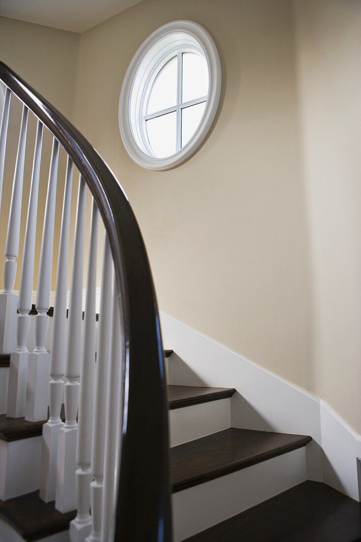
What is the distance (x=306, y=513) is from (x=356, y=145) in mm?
1377

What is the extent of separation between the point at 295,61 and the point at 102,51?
1686mm

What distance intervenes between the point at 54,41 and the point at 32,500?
3.30m

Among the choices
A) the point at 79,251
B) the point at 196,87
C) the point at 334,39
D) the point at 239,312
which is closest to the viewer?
the point at 79,251

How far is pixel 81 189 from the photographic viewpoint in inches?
44.7

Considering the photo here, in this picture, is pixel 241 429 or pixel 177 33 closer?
pixel 241 429

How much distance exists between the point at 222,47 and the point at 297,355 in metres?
1.90

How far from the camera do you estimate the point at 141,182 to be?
2666 millimetres

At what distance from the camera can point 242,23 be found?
94.5 inches

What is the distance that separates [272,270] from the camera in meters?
2.04

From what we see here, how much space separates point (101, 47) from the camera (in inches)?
124

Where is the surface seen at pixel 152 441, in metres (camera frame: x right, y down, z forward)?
(-0.04, 0.24, 0.55)

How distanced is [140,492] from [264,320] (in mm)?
1596

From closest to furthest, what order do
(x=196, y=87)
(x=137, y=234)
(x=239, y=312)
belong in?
(x=137, y=234), (x=239, y=312), (x=196, y=87)

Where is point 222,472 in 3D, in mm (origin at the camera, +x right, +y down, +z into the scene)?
(144, 691, 1363)

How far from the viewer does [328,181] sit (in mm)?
1784

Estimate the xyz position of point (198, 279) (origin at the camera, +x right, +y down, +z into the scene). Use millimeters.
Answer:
(105, 47, 2293)

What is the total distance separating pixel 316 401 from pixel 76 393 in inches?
46.9

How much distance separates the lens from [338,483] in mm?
1619

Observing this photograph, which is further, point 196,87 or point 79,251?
point 196,87

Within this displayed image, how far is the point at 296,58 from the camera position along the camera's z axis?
2.14 metres

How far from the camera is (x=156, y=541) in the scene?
1.54ft

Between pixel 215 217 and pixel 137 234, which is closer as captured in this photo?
pixel 137 234
